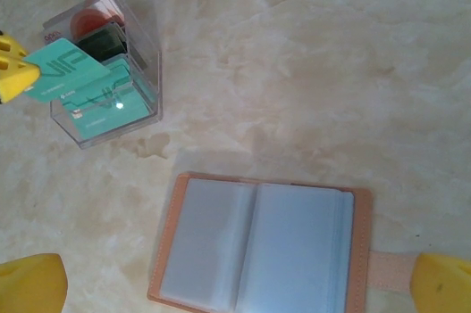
1. how far from the card holder at (264,256) are the gripper tips right now
That's about 16.0 centimeters.
